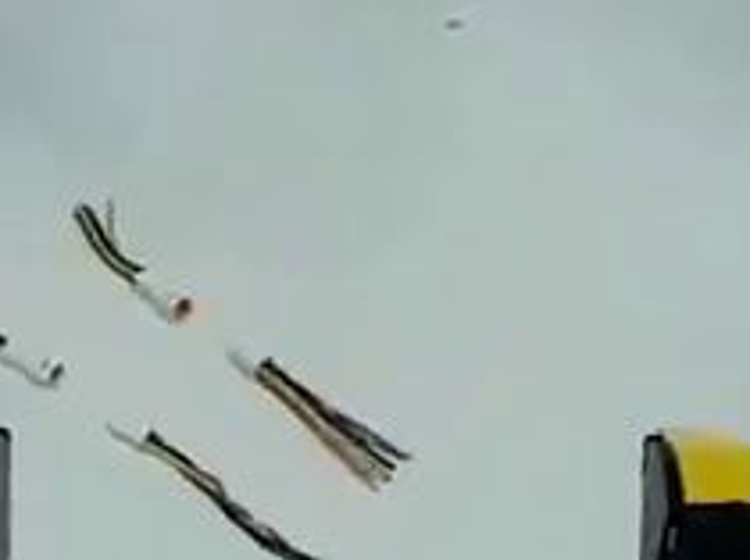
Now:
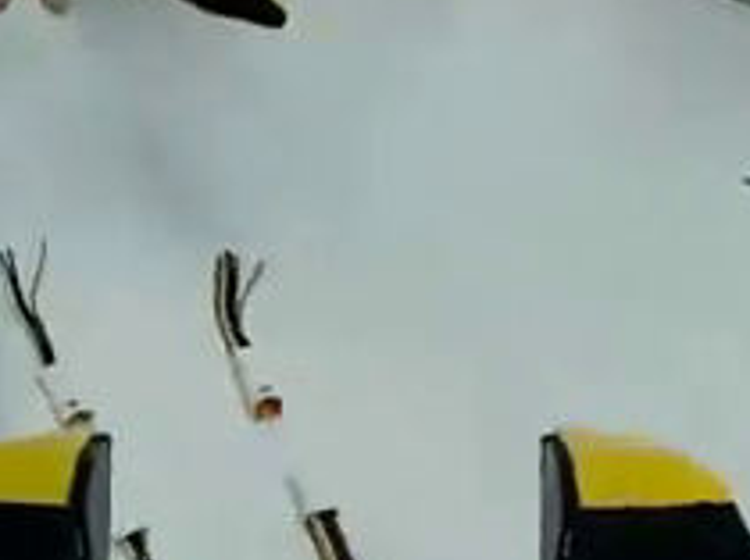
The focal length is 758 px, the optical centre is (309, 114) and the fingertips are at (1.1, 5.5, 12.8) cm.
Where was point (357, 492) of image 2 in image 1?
[282, 339]
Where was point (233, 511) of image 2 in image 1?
[202, 388]
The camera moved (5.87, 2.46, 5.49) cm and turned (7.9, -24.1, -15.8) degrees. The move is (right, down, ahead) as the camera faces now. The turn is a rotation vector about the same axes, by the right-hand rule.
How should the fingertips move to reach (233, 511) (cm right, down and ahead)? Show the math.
In image 1: (202, 388)
Lens distortion: large, but it mostly cancels out here
With the camera's turn undone = (202, 388) rotated by (-7.9, 24.1, 15.8) degrees = (434, 519)
Shift in x = 434 - 233 = 201 px
Pixels from centre = 434 - 309 = 125 px
Depth = (focal length * move right - pixels from centre * move ahead) / shift = (758 * 5.87 - 125 * 5.49) / 201 = (4449.46 - 686.25) / 201 = 3763.21 / 201 = 18.7 cm
Right of the camera: about -2.1 cm
Down from the camera: about 11.0 cm
Offset = (right, down, depth) - fingertips = (-2.1, 11.0, 18.7) - (1.1, 5.5, 12.8) = (-3.2, 5.5, 5.9) cm
Between the fingers? no
